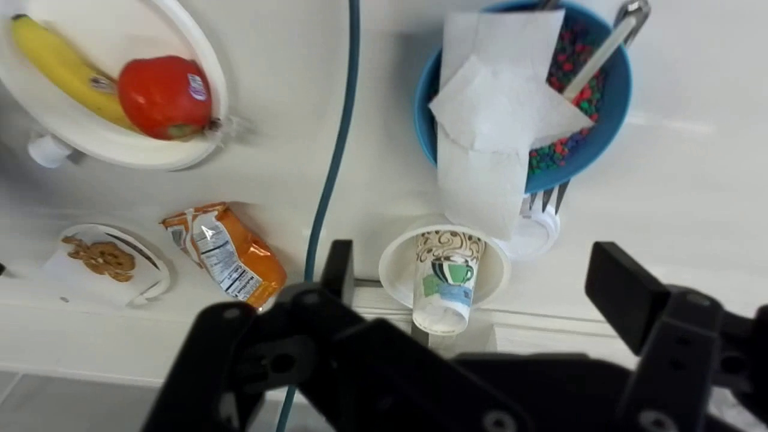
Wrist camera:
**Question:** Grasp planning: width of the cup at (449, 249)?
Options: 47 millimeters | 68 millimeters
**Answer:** 68 millimeters

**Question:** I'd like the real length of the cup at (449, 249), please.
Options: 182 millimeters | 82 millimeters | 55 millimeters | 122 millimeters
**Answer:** 122 millimeters

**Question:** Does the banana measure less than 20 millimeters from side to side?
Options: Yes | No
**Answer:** No

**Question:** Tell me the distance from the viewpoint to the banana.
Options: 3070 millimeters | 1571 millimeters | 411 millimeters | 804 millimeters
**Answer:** 411 millimeters

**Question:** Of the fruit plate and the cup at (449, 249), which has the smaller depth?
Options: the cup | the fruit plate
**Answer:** the fruit plate

